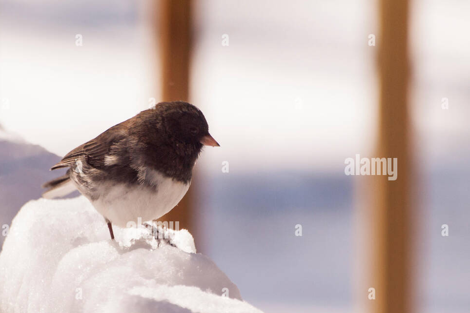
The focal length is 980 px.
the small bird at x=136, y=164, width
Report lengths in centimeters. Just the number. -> 7.3
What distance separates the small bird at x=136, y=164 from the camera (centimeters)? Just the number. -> 70.3
